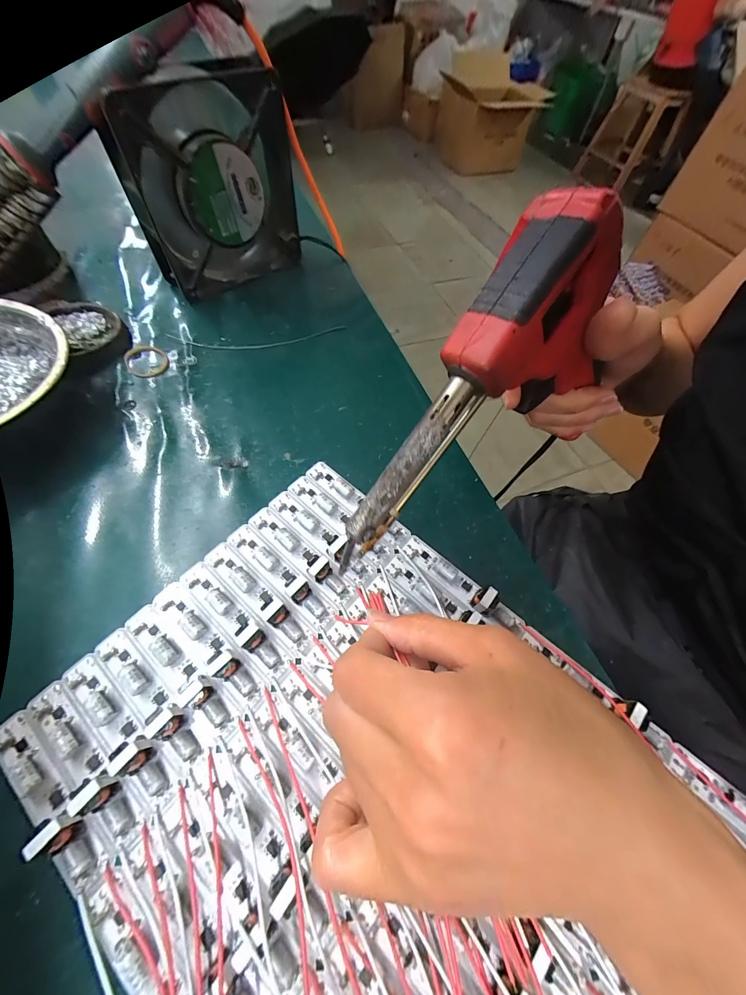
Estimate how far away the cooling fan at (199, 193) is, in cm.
27.2
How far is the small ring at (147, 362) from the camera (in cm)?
26.2
